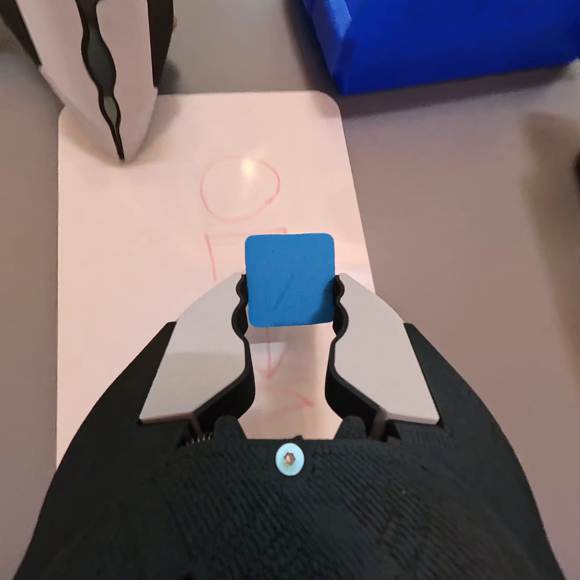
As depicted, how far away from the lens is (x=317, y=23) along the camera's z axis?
19.9 centimetres

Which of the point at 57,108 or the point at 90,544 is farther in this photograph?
the point at 57,108

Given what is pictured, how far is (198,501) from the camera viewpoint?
0.145 feet

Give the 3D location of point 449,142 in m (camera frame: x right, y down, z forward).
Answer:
(0.150, -0.139, 0.229)

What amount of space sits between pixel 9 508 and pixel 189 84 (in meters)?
0.329

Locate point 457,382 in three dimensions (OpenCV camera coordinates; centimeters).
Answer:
(4.8, 2.7, 7.0)

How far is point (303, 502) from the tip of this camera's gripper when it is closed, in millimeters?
111

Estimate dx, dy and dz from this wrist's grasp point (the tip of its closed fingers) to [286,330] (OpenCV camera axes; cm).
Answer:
(-0.3, 3.8, 3.8)

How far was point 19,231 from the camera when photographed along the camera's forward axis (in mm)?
177

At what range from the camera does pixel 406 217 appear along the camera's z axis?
21.1cm

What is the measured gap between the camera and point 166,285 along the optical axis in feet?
0.592

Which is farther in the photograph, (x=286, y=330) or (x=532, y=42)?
(x=532, y=42)

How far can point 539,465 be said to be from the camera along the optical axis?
0.186m

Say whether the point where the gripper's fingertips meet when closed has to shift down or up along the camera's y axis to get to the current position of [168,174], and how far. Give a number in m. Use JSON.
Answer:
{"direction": "up", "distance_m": 0.085}

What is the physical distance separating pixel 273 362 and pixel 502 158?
0.929ft

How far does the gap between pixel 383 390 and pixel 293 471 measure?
1.26 inches

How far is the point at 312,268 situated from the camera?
5.24 inches

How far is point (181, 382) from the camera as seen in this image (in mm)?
70

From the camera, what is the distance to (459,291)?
204 mm

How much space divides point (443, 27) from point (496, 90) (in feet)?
0.369

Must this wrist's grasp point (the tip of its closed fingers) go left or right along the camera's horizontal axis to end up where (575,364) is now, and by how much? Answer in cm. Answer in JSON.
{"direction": "right", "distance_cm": 23.8}

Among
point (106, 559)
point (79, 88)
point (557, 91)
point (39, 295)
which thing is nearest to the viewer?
point (106, 559)

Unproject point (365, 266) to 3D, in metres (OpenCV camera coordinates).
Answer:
(0.061, -0.019, 0.199)

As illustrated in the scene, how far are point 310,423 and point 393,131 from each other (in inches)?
10.22

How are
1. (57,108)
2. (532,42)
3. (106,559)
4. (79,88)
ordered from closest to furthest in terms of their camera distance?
1. (106,559)
2. (79,88)
3. (57,108)
4. (532,42)

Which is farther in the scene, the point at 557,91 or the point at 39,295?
the point at 557,91

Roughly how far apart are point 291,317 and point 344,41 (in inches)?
7.86
